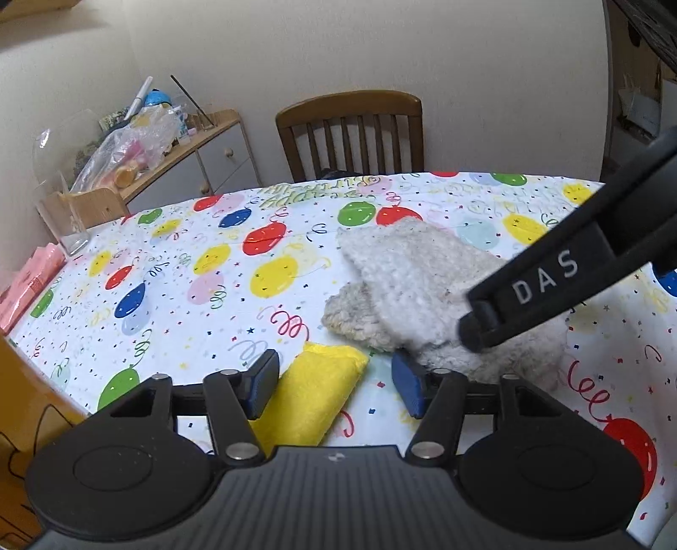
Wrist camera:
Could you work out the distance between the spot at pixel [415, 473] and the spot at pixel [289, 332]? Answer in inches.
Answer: 6.1
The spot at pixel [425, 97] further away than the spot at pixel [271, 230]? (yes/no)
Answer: Yes.
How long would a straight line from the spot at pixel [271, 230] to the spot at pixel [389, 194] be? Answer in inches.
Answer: 4.9
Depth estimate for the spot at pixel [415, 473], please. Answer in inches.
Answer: 2.1
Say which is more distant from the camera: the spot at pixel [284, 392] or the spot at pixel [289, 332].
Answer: spot at pixel [289, 332]
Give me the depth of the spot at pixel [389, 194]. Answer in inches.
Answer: 12.4
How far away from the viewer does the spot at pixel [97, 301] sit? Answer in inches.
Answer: 11.1
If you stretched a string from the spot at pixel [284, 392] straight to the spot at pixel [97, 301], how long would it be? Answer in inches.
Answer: 11.0
